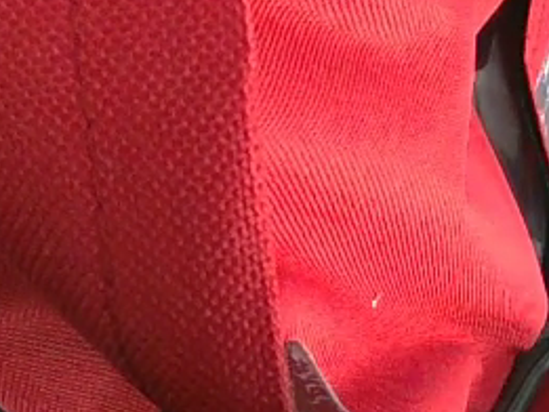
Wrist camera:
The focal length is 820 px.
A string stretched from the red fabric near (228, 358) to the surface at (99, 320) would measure 0.02 m.
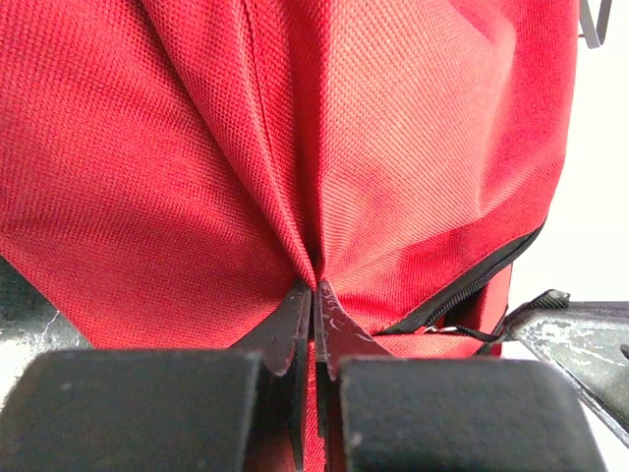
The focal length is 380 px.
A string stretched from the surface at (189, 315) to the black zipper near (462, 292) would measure 0.12 m.
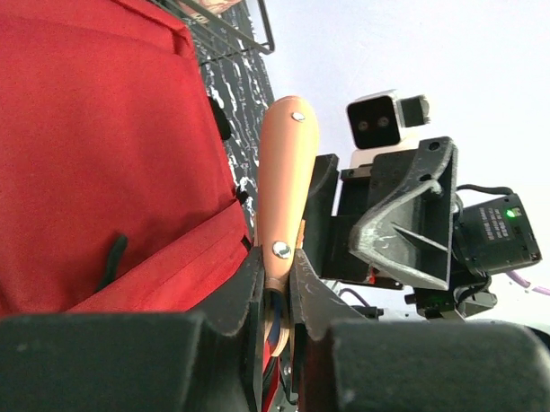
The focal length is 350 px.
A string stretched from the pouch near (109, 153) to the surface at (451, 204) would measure 0.22 m.
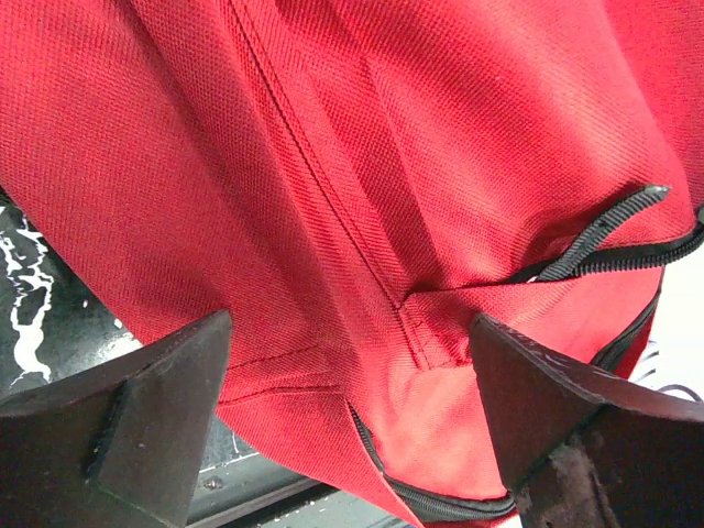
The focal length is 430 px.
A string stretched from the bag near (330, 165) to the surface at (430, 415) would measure 0.12 m.
